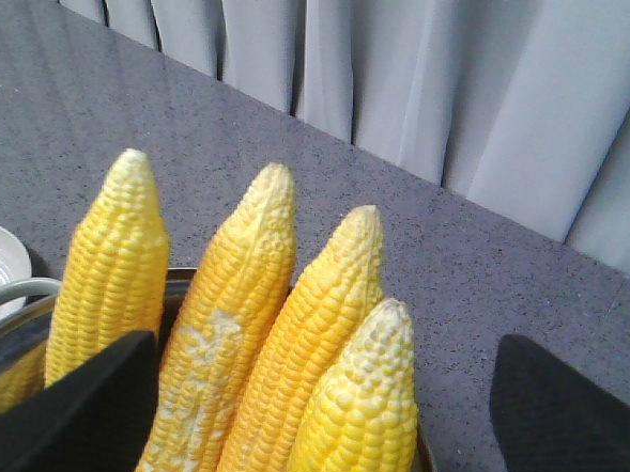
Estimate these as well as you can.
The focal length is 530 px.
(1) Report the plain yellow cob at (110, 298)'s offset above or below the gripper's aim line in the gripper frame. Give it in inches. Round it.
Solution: 1 in down
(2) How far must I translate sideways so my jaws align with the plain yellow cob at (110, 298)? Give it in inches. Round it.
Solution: 3 in to the left
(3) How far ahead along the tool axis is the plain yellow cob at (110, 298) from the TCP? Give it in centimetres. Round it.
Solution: Around 9 cm
